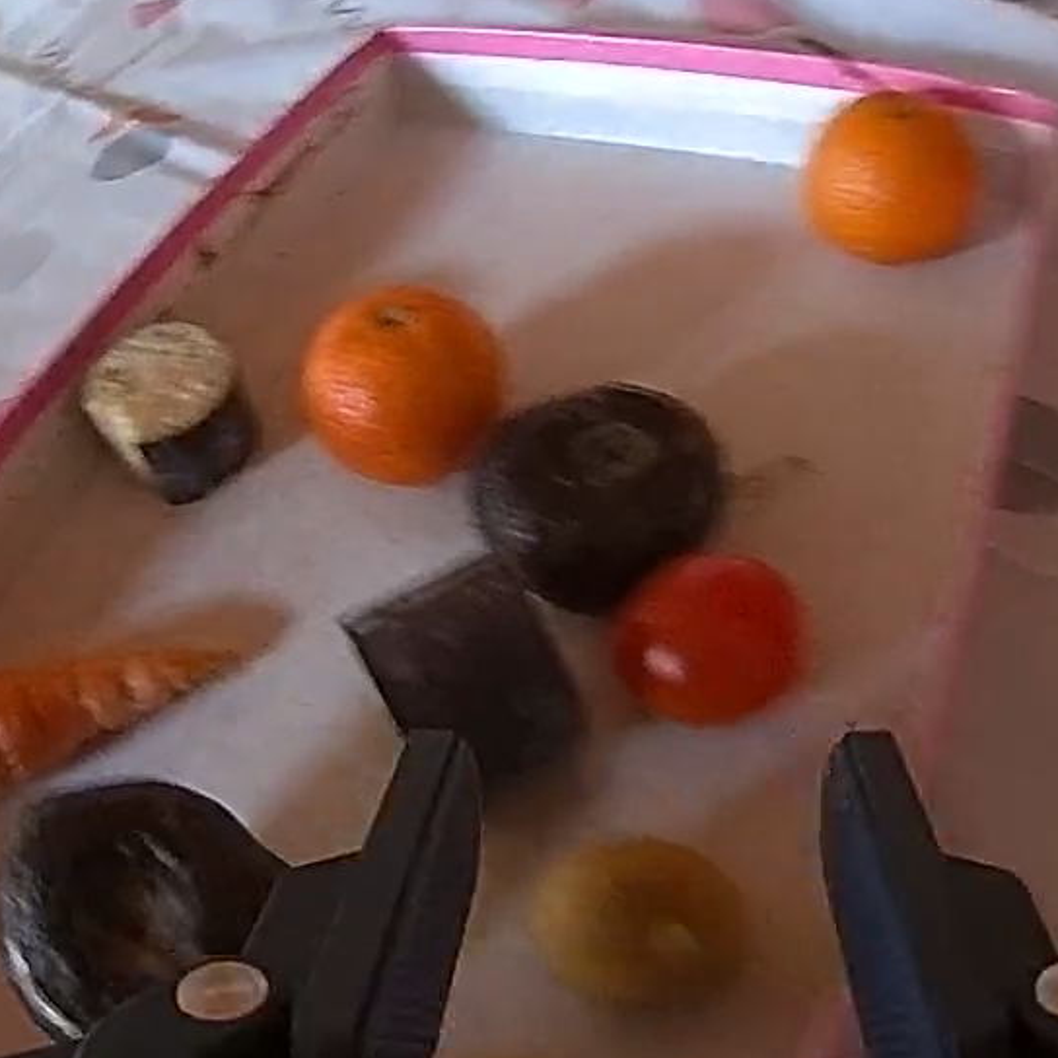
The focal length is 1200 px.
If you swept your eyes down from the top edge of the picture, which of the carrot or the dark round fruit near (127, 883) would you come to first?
The carrot
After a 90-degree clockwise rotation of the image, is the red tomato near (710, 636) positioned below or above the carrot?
Below
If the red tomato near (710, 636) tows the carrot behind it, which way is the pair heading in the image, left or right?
Right
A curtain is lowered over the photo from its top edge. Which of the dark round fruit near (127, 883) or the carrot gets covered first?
The carrot
